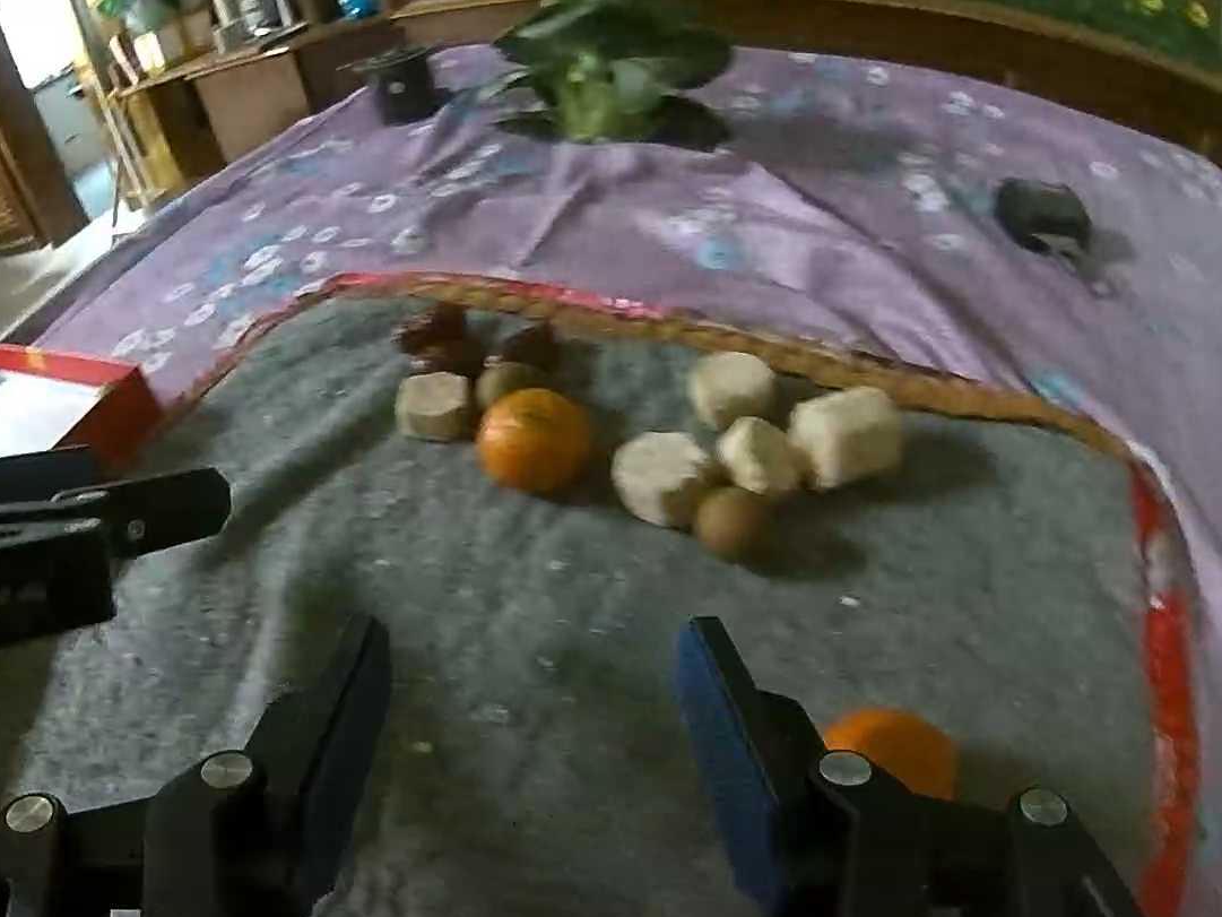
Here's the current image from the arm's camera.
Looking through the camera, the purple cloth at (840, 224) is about 28 cm away.
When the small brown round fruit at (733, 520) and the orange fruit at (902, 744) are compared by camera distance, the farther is the small brown round fruit.
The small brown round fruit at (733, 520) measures 2 cm across.
